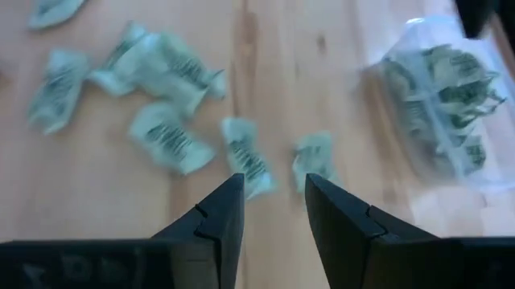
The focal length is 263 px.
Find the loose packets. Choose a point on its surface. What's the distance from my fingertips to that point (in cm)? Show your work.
Where the fingertips would meet: pixel (280, 188), depth ≈ 10.9 cm
Loose packets: pixel (165, 136), depth ≈ 16.2 cm
Forward = object depth − fingertip depth = 16.2 − 10.9 = 5.3 cm
Right of the fingertips ≈ -6.6 cm
Down from the fingertips ≈ -2.3 cm
Total distance = √(forward² + right² + down²) = √(5.3² + (-6.6)² + (-2.3)²) = 8.8 cm
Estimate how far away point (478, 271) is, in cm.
3.6
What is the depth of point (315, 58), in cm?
22.5
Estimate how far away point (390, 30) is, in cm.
26.6
